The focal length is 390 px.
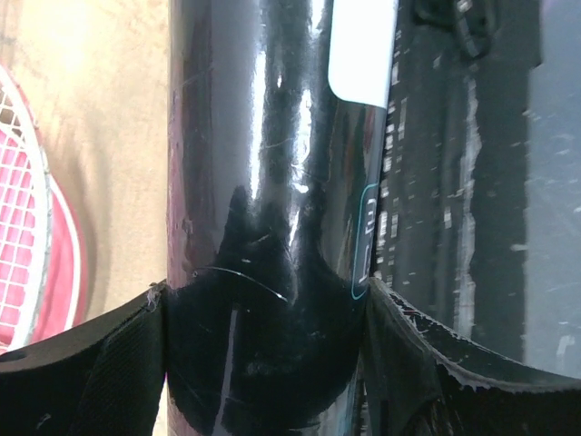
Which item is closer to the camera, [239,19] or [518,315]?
[239,19]

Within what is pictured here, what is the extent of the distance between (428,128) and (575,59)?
15.3 centimetres

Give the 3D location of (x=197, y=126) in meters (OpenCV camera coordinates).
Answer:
(-0.023, -0.023, 0.098)

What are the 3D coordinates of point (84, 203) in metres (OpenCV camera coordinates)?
(-0.118, -0.009, 0.226)

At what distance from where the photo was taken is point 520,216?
277 mm

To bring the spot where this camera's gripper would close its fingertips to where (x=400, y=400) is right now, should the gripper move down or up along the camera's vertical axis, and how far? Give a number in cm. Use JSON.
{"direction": "down", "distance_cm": 2.1}

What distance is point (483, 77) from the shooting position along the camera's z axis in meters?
0.290

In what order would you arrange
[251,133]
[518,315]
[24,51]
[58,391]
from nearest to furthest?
[58,391] → [251,133] → [24,51] → [518,315]

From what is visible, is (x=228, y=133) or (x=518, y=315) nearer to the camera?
(x=228, y=133)

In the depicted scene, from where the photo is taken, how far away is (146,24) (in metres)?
0.251

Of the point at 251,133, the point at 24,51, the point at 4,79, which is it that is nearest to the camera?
the point at 251,133

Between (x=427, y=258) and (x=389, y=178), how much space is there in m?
0.060

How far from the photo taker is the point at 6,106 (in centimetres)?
21.5

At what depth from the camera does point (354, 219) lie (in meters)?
0.107

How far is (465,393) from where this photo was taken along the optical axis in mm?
66

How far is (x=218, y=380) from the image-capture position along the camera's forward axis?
105 millimetres

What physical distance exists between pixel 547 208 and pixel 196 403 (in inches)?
11.22

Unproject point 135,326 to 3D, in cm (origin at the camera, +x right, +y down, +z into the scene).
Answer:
(-4.1, 2.9, 10.5)

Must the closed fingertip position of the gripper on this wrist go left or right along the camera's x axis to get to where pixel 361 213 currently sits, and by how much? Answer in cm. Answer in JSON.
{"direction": "right", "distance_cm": 2.5}

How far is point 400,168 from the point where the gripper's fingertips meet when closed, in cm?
15.8

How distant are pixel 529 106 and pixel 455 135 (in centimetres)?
7.1

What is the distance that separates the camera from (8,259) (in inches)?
7.77

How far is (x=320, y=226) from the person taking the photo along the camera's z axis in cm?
10.1

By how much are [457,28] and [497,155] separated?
0.102m

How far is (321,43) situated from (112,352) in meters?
0.088

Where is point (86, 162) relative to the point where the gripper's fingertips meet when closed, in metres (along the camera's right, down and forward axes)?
(-0.114, -0.059, 0.082)

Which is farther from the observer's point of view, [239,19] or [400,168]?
[400,168]
